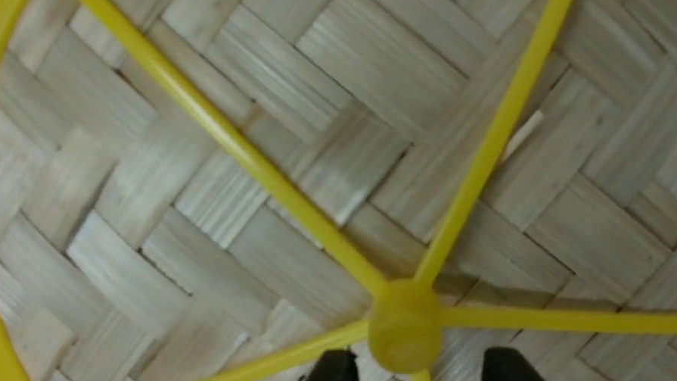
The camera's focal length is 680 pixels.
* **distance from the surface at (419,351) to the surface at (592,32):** 76 millimetres
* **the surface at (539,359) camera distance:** 161 millimetres
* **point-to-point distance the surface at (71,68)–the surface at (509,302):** 110 millimetres
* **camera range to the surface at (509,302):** 157 millimetres
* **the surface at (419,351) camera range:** 149 millimetres
